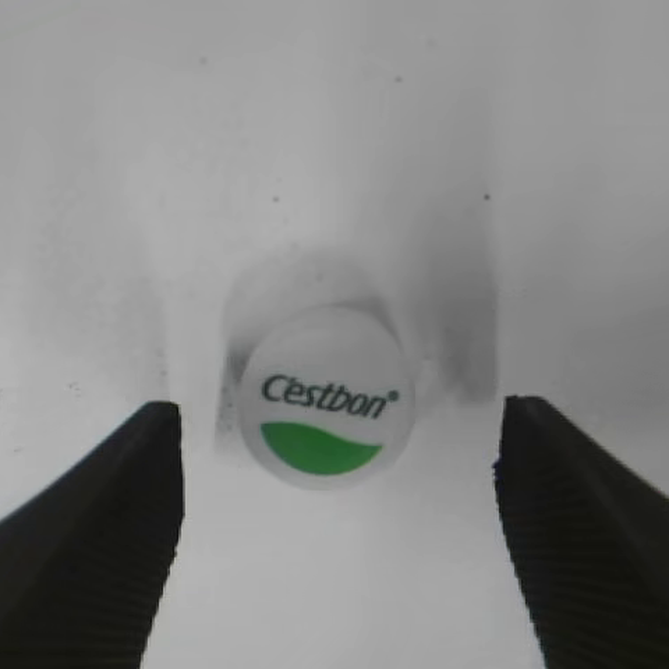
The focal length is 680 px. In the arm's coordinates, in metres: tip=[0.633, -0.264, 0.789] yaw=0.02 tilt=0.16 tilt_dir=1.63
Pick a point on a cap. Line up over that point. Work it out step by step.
Cap: pixel (324, 397)
Where the gripper would land: (345, 452)
Offset right in the picture ≈ -0.004 m
Offset up in the picture ≈ 0.014 m
Picture right, in the arm's axes = (cos(yaw), sin(yaw)) = (cos(0.02), sin(0.02)) = (1.000, 0.020)
Picture up, in the arm's axes = (-sin(yaw), cos(yaw)) = (-0.020, 1.000)
Move = offset right × picture right + offset up × picture up = -0.004 × (1.000, 0.020) + 0.014 × (-0.020, 1.000) = (-0.004, 0.014) m
Target = tip + move = (0.633, -0.264) + (-0.004, 0.014) = (0.629, -0.250) m
Distance to move = √((-0.004)² + 0.014²) = 0.015 m
Lined up to begin with (within 0.02 m)? 0.015 < 0.02, so yes
